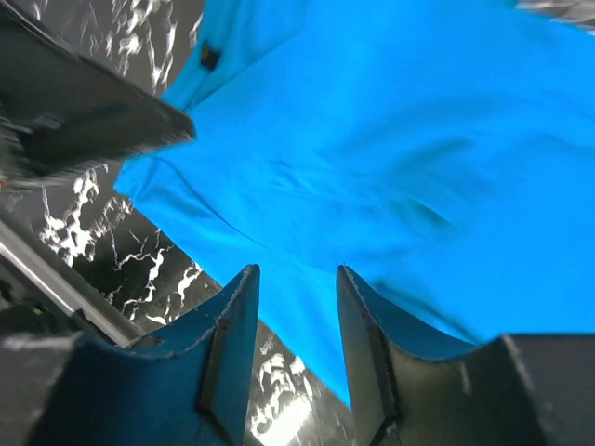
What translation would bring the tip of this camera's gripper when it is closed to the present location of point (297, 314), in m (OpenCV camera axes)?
(-0.001, 0.049, 0.133)

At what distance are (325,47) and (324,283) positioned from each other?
16.6cm

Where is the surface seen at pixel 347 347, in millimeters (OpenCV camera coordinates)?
(15, 40, 120)

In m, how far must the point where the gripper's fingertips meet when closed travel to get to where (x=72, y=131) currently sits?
0.116

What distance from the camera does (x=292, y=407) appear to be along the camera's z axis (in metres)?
0.311

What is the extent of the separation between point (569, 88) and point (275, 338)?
26.6 centimetres

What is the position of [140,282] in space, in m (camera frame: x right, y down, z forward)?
(-0.153, 0.052, 0.345)

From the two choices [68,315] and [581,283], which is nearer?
[581,283]

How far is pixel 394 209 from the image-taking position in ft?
0.817

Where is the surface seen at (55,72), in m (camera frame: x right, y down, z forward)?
(-0.102, -0.064, 0.149)

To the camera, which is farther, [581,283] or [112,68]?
[112,68]

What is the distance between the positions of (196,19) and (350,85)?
137mm

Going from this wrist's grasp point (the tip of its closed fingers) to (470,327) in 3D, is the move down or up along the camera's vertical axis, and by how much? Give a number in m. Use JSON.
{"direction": "down", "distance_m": 0.049}

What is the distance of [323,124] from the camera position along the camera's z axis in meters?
0.256

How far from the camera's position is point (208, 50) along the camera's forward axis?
0.902ft

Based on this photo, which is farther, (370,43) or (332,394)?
(332,394)

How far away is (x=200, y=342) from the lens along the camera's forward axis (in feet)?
0.242

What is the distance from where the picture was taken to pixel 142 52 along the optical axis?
301 millimetres

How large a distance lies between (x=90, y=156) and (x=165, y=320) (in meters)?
0.220

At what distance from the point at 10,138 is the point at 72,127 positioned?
2.2cm

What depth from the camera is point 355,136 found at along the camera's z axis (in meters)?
0.251

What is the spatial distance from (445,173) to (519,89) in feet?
0.207

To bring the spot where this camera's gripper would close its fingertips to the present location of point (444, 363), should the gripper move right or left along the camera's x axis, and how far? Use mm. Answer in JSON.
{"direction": "right", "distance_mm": 19}

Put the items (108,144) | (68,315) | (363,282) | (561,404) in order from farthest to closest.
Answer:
(68,315), (108,144), (363,282), (561,404)

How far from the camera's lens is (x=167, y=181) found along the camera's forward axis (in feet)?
0.999

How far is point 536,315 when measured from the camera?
23.3 cm

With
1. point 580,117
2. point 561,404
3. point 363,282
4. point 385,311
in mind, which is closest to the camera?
point 561,404
